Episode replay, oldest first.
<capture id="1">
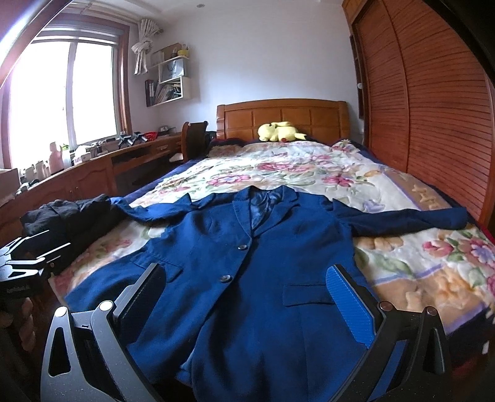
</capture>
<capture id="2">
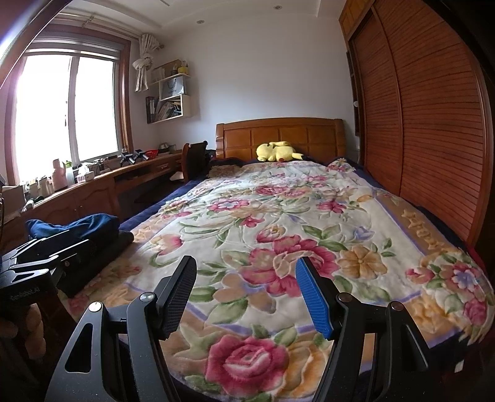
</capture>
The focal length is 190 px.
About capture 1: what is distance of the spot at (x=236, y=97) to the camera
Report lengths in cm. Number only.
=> 182
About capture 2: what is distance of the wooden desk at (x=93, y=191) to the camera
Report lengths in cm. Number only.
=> 92
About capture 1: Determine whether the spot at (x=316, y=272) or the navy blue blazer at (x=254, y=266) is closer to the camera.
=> spot at (x=316, y=272)
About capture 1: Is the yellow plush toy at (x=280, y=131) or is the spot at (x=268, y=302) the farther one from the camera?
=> yellow plush toy at (x=280, y=131)
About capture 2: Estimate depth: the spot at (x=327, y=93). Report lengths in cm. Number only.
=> 169
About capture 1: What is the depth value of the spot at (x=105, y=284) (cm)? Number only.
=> 25
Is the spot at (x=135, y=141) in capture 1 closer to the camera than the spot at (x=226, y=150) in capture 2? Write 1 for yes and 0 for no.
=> 1
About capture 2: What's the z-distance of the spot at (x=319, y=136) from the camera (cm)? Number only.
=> 182
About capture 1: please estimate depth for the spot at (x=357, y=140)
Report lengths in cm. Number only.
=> 172
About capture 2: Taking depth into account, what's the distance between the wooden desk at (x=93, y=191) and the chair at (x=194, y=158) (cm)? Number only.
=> 82
